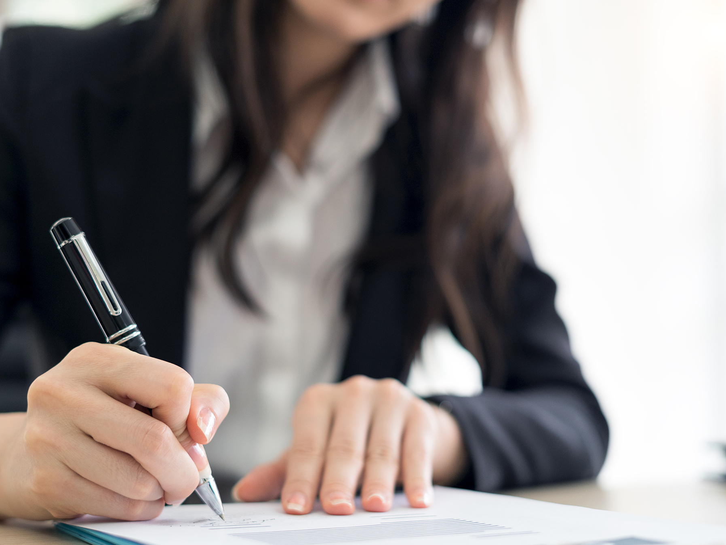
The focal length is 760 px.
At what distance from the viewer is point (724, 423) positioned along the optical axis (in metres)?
2.98

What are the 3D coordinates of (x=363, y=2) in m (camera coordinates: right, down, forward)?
(0.00, -0.29, 0.80)

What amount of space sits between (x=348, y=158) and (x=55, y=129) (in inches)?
12.8

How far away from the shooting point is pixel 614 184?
3.04 meters

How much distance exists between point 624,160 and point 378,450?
2.83 m

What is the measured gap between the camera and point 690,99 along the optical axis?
308cm

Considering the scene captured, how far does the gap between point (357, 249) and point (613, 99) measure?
8.21 feet

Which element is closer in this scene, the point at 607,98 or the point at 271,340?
the point at 271,340

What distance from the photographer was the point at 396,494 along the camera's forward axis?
516mm

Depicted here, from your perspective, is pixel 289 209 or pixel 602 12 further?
pixel 602 12

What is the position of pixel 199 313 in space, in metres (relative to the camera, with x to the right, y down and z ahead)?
(-0.18, 0.05, 0.85)

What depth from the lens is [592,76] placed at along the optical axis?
3062 mm

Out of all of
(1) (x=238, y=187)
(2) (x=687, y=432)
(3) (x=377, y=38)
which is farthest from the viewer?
(2) (x=687, y=432)

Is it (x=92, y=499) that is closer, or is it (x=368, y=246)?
(x=92, y=499)

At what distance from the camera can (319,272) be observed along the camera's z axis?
35.3 inches

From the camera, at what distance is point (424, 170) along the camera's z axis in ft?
3.07

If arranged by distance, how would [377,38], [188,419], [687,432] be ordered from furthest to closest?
[687,432] → [377,38] → [188,419]

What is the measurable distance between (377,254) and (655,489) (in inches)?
15.3

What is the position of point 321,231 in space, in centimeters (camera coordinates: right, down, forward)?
(-5, -5, 91)

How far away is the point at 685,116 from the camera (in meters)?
3.08

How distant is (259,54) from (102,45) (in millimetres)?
174

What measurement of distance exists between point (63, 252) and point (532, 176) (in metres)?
2.77

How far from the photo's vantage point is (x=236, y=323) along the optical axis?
0.86m
